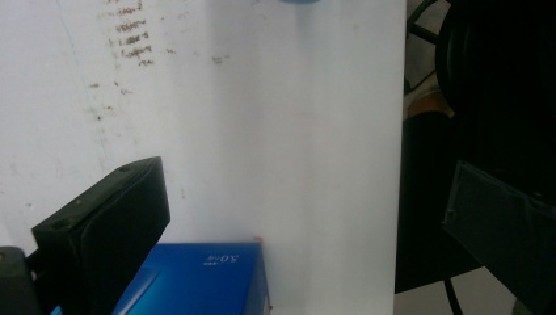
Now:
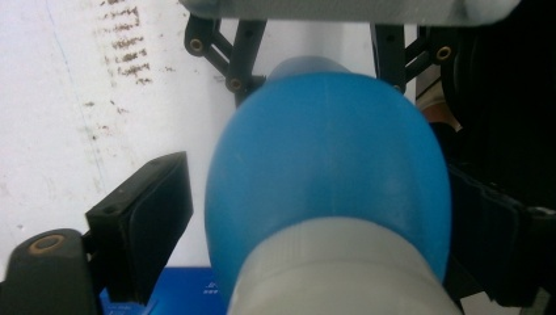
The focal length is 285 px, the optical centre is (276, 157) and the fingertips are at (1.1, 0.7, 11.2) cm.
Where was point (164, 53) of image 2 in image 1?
[165, 35]
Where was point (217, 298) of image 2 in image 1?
[215, 270]
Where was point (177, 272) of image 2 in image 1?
[173, 248]
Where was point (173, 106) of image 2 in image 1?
[174, 87]
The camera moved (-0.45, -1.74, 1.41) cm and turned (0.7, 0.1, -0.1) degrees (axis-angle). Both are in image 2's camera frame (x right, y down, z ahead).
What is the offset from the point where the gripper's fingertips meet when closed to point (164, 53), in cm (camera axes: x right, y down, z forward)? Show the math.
Same point in image 1: (165, 35)
Lens distortion: small
Corrected for the turn = (165, 35) rotated by (-0.7, -0.1, 0.1) degrees = (165, 39)
Shift in y = 39 − 53 = -14 px
Pixels from centre = 39 − 157 = -118 px
Depth = (focal length × move down − pixels from centre × move ahead) / shift = (285 × (-1.74) − (-118) × 1.41) / (-14) = (-495.9 − (-166.38)) / (-14) = -329.52 / (-14) = 23.5 cm
Right of the camera ≈ -9.4 cm
Down from the camera ≈ -8.7 cm
Offset = (right, down, depth) − fingertips = (-9.4, -8.7, 23.5) − (1.1, 0.7, 11.2) = (-10.5, -9.4, 12.3) cm
Would closing now pinch that exact spot? no
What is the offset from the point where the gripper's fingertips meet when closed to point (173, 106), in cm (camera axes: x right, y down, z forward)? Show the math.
Same point in image 1: (174, 87)
Lens distortion: small
Corrected for the turn = (174, 87) rotated by (-0.7, -0.1, 0.1) degrees = (174, 90)
Shift in y = 90 − 106 = -16 px
Pixels from centre = 90 − 157 = -67 px
Depth = (focal length × move down − pixels from centre × move ahead) / shift = (285 × (-1.74) − (-67) × 1.41) / (-16) = (-495.9 − (-94.47)) / (-16) = -401.43 / (-16) = 25.1 cm
Right of the camera = (x − centre x) × depth / focal length = (173 − 276) × 25.1 / 285 = -9.1 cm
Down from the camera = (y − centre y) × depth / focal length = (106 − 157) × 25.1 / 285 = -4.5 cm
Offset = (right, down, depth) − fingertips = (-9.1, -4.5, 25.1) − (1.1, 0.7, 11.2) = (-10.2, -5.2, 13.9) cm
Would closing now pinch that exact spot? no
